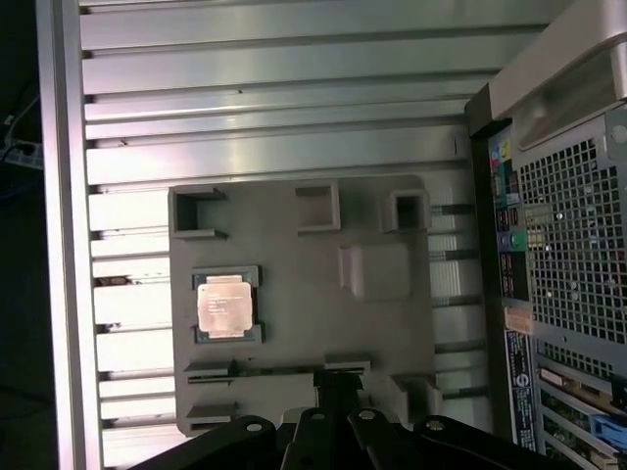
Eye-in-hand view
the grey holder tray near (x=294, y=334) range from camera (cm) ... 32.4
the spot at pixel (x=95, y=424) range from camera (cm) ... 32.3
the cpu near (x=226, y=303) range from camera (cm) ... 30.9
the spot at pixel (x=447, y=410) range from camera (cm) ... 33.1
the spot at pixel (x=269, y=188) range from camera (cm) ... 32.8
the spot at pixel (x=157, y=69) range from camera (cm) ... 33.8
